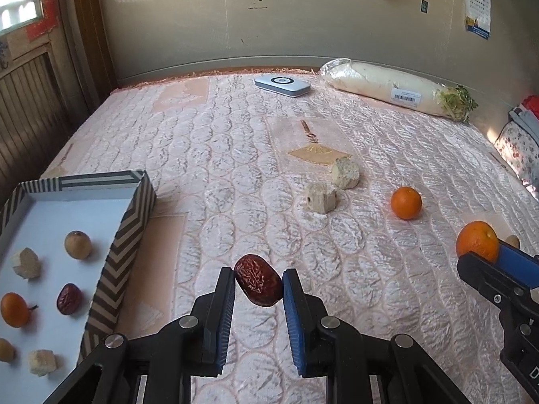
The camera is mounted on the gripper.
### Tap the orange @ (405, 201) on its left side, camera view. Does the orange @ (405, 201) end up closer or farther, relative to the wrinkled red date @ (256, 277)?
farther

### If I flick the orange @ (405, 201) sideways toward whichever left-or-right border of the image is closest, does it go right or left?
right

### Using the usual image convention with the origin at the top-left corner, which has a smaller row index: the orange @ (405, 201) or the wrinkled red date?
the orange

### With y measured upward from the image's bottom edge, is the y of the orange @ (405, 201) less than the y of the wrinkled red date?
no

